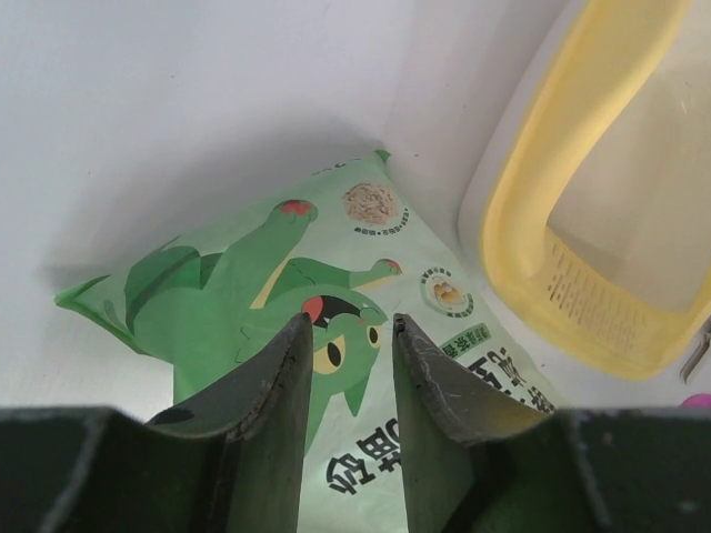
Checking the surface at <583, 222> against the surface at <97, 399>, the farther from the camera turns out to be the surface at <583, 222>.
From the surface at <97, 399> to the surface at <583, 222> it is forty-eight centimetres.
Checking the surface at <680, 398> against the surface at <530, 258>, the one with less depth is the surface at <530, 258>.
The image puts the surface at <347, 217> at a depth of thirty centimetres.
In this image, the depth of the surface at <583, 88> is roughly thirty-five centimetres.
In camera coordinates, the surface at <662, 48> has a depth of thirty-three centimetres.
